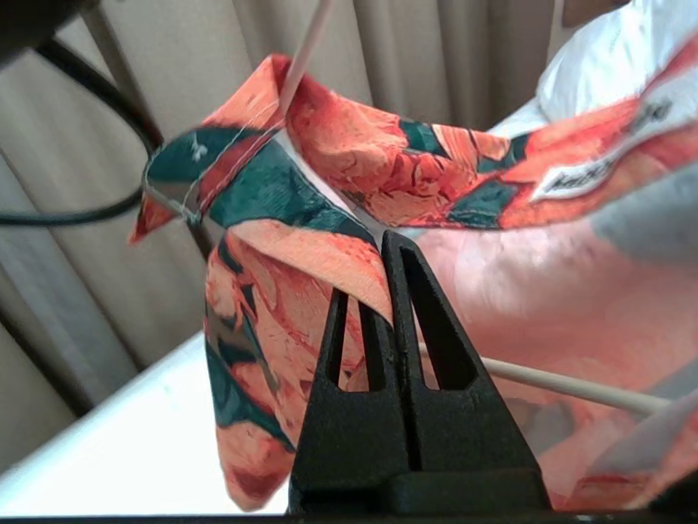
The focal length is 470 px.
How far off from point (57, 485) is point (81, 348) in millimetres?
530

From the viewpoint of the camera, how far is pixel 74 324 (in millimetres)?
990

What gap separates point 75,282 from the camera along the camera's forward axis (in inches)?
38.57

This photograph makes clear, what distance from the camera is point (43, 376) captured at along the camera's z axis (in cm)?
97.4

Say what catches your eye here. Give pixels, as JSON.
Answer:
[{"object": "shirt", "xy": [326, 145]}, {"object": "hanger rod", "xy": [567, 385]}]

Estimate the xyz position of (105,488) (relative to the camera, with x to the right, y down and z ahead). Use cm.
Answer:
(-28.3, 26.1, 52.5)

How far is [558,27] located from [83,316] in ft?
4.610

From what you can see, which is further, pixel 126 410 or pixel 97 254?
pixel 97 254

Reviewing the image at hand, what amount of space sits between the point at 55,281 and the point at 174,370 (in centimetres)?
48.2

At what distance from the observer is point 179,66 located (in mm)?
1011

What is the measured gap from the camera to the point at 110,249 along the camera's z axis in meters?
1.017

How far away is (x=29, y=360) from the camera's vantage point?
3.113 ft

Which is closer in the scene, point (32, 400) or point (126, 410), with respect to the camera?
point (126, 410)

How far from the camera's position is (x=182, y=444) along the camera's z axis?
0.556m

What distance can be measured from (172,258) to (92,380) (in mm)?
324

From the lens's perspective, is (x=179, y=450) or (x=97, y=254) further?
(x=97, y=254)

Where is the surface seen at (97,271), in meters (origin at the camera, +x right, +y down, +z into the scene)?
(-0.554, 0.021, 1.005)

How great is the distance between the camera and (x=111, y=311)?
1.042m
